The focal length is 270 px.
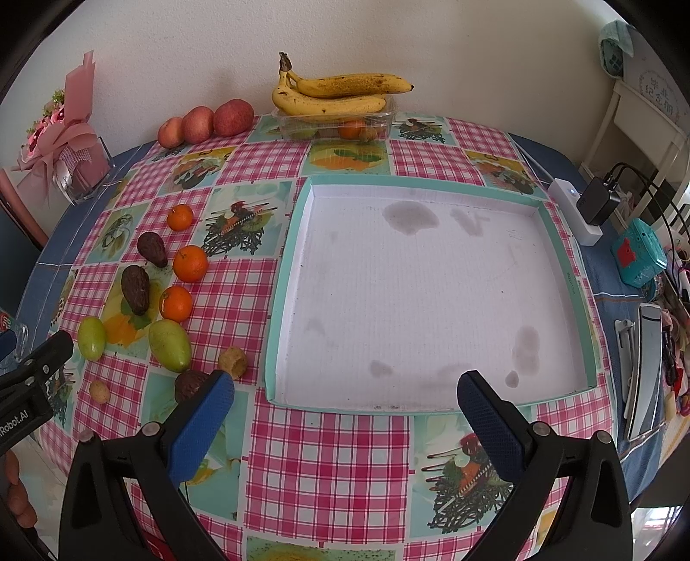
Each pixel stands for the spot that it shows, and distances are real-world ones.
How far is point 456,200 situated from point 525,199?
3.77 inches

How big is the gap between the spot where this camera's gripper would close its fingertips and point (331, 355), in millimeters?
82

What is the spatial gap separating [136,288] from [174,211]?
0.109m

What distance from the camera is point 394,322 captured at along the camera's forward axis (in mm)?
221

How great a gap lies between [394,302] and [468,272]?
3.34 inches

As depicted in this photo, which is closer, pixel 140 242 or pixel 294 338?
pixel 294 338

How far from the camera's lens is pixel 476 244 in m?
0.256

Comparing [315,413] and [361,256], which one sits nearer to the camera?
[315,413]

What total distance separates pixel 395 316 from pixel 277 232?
6.09 inches

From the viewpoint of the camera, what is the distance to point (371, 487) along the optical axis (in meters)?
0.159

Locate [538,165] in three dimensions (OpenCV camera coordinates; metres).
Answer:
(0.352, -0.237, 0.339)

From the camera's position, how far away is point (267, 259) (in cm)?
25.9

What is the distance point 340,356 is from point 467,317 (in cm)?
11.7

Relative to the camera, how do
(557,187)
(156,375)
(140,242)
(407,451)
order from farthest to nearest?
(557,187) → (140,242) → (156,375) → (407,451)

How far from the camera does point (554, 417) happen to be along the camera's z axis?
17.0 centimetres

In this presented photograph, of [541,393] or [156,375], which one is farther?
[156,375]

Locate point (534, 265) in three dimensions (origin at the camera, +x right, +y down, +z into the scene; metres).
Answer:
(0.217, -0.035, 0.242)

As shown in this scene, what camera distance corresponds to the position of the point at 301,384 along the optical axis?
0.200m

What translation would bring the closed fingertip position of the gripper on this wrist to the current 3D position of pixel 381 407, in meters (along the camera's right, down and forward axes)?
(0.028, 0.049, 0.061)

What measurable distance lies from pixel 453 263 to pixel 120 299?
39.0cm

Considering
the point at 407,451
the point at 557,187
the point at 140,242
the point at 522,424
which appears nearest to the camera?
the point at 522,424

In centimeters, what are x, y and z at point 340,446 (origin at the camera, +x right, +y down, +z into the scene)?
(-0.2, 11.3, 17.7)

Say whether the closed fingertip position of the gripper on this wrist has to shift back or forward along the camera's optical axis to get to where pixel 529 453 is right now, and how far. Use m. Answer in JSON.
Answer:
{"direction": "back", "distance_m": 0.077}

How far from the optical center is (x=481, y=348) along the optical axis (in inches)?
8.10

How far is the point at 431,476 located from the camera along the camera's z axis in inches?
6.32

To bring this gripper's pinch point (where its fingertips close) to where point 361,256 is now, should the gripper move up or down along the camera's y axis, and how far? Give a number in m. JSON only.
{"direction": "up", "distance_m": 0.075}

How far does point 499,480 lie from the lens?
0.496 ft
